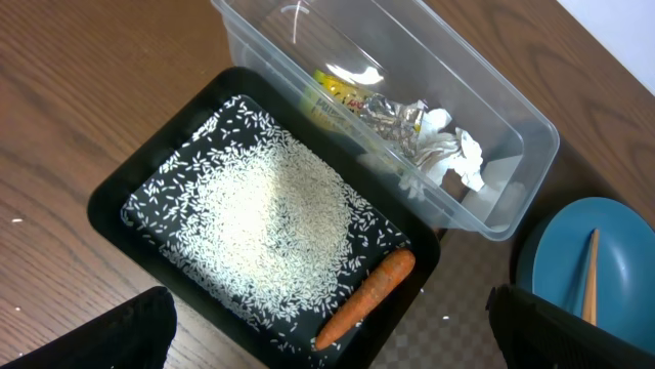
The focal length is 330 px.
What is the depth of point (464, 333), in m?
0.36
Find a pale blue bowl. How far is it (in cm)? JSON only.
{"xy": [554, 259], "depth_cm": 39.5}
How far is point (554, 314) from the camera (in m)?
0.07
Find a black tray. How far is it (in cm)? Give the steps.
Pixel: (237, 82)
Edge pixels: (158, 132), (396, 323)
Span in pixels = sqrt((396 - 158)**2 + (323 - 132)**2) = 305 px
Physical span ~ 27.6 cm
Distance from the camera = focal length * physical span / span in pixels = 330 * 27.6 / 305 = 29.9 cm
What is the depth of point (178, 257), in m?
0.30
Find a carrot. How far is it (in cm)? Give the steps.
Pixel: (390, 273)
Edge pixels: (315, 347), (411, 252)
Span in pixels = sqrt((411 - 315)**2 + (347 - 252)**2) = 135 px
Physical span ~ 12.8 cm
Distance from the camera = focal length * physical span / span in pixels = 330 * 12.8 / 135 = 31.3 cm
